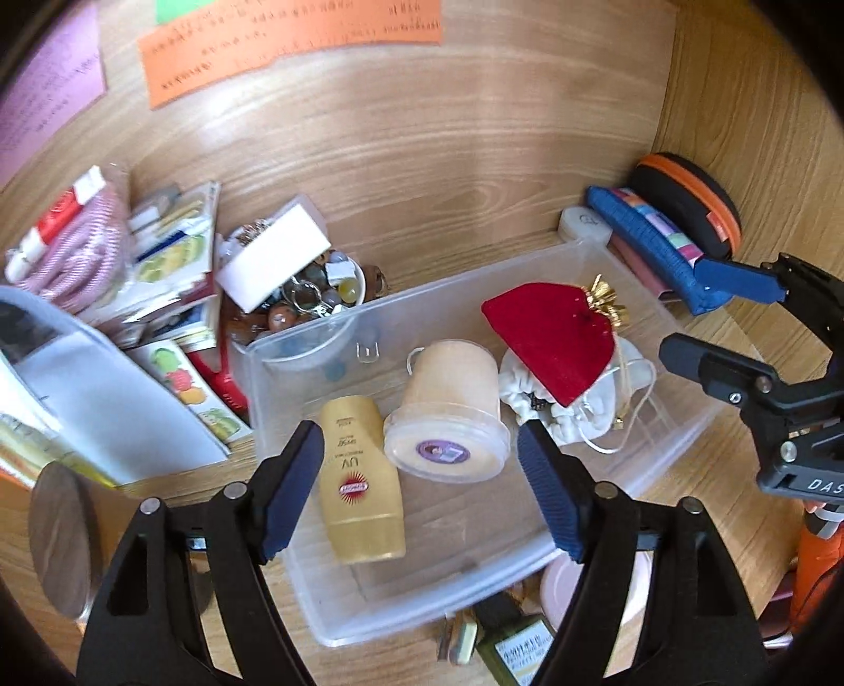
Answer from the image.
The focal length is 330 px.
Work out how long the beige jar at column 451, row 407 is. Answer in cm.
That's around 8.7 centimeters.

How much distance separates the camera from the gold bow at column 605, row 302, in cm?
It's roughly 18.3 centimeters from the lens.

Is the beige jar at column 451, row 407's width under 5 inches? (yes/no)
Yes.

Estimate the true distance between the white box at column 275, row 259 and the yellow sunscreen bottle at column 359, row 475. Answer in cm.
I'd say 13.6 centimeters.

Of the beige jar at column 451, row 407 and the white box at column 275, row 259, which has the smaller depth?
The beige jar is closer to the camera.

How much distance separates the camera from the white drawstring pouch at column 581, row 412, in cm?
Approximately 18.4 centimeters.

